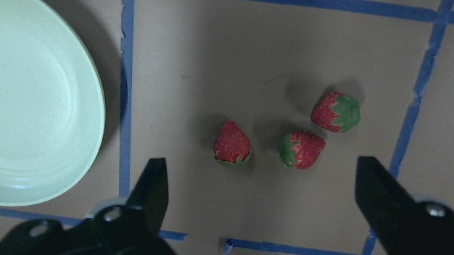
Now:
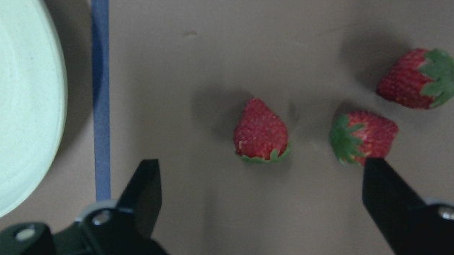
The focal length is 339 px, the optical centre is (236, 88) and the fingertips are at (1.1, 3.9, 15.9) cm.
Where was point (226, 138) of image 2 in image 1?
[209, 147]
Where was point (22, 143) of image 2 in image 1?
[70, 147]
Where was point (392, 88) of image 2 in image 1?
[317, 117]
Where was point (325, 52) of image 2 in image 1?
[276, 91]
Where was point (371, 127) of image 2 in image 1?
[302, 143]
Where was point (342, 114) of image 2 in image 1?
[286, 133]
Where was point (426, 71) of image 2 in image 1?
[335, 109]
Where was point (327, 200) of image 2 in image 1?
[278, 190]
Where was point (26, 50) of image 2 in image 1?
[76, 85]
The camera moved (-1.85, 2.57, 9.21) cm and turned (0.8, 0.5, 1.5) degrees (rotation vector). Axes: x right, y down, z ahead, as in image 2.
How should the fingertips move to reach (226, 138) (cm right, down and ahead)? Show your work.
Match in image 1: (209, 147)
Lens distortion: small
Without the rotation = (209, 147) rotated by (-0.8, -0.5, -1.5) degrees = (208, 153)
Shift in x = 208 − 226 = -18 px
Pixels from centre = 208 − 236 = -28 px
Depth = (focal length × move right − pixels from centre × move ahead) / shift = (339 × (-1.85) − (-28) × 9.21) / (-18) = (-627.15 − (-257.88)) / (-18) = -369.27 / (-18) = 20.5 cm
Right of the camera = (x − centre x) × depth / focal length = (226 − 236) × 20.5 / 339 = -0.6 cm
Down from the camera = (y − centre y) × depth / focal length = (138 − 88) × 20.5 / 339 = 3.0 cm
From the fingertips = (right, down, depth) − fingertips = (-0.6, 3.0, 20.5) − (1.1, 3.9, 15.9) = (-1.7, -0.9, 4.6) cm
If I closed now, would that point be between the fingertips? no
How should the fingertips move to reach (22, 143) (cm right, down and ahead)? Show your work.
Match in image 1: (70, 147)
Lens distortion: small
Without the rotation = (70, 147) rotated by (-0.8, -0.5, -1.5) degrees = (68, 157)
Shift in x = 68 − 22 = 46 px
Pixels from centre = 68 − 236 = -168 px
Depth = (focal length × move right − pixels from centre × move ahead) / shift = (339 × (-1.85) − (-168) × 9.21) / 46 = (-627.15 − (-1547.28)) / 46 = 920.13 / 46 = 20.0 cm
Right of the camera = (x − centre x) × depth / focal length = (22 − 236) × 20.0 / 339 = -12.6 cm
Down from the camera = (y − centre y) × depth / focal length = (143 − 88) × 20.0 / 339 = 3.2 cm
From the fingertips = (right, down, depth) − fingertips = (-12.6, 3.2, 20.0) − (1.1, 3.9, 15.9) = (-13.7, -0.7, 4.1) cm
If I closed now, would that point be between the fingertips? no
